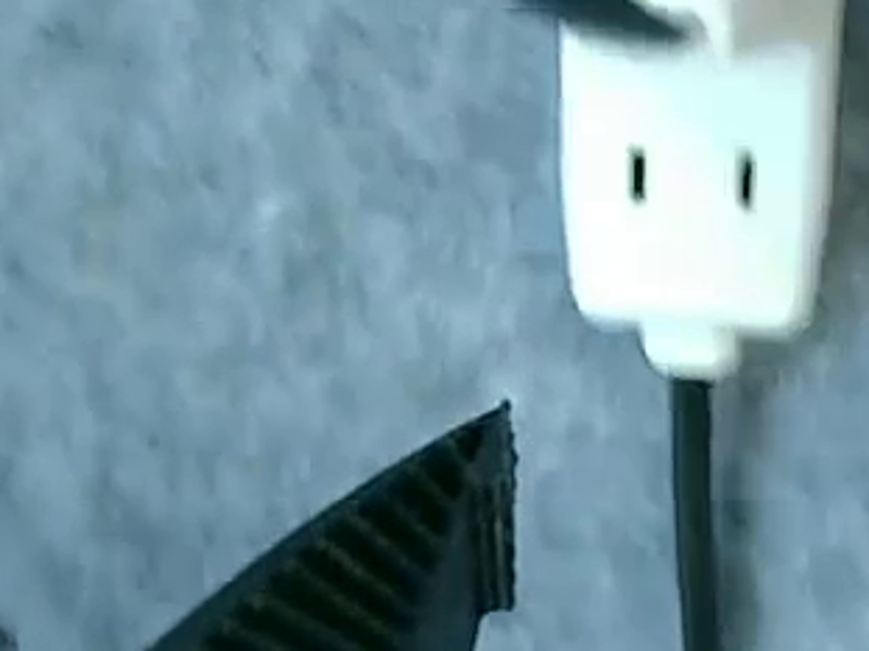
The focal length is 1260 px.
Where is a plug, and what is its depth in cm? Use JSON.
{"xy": [699, 138], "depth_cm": 13.7}
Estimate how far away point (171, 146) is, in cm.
16.5
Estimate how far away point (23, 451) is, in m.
0.182
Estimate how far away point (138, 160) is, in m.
0.166
